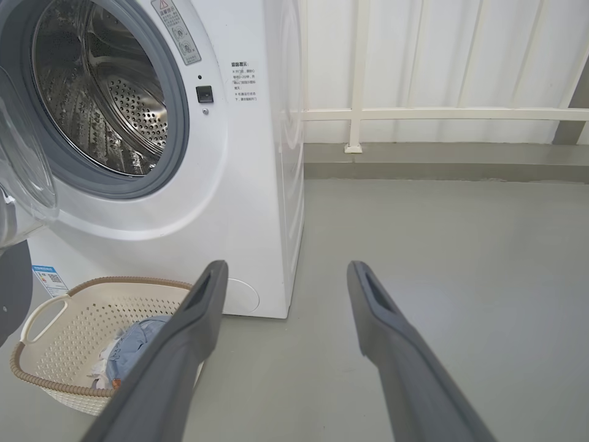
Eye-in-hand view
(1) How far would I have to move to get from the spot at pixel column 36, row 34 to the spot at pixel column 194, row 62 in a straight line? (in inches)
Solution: Estimated: 11.6 in.
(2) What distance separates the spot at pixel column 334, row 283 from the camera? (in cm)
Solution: Around 71.9 cm.
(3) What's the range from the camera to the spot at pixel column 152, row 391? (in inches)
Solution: Around 2.2 in.
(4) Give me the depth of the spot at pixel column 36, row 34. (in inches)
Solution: Roughly 17.1 in.
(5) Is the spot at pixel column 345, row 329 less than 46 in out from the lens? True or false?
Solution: True
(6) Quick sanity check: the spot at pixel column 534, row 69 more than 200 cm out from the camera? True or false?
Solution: False
